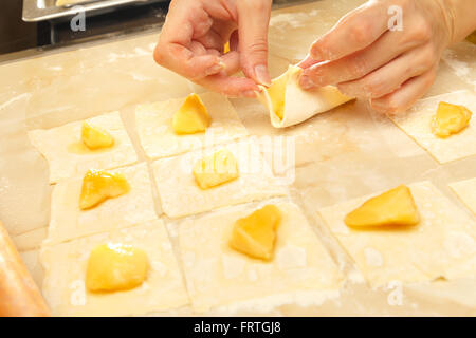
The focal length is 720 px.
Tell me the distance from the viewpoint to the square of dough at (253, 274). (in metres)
Roughly 0.472 m.
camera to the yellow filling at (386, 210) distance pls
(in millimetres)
Roughly 486 mm.
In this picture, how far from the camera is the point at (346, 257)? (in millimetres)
Roughly 480 mm.
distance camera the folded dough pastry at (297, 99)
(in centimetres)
Roughly 58.7 cm.
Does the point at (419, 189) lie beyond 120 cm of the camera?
No.
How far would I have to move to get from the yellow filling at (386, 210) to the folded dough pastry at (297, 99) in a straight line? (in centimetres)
Roughly 14.2 cm.
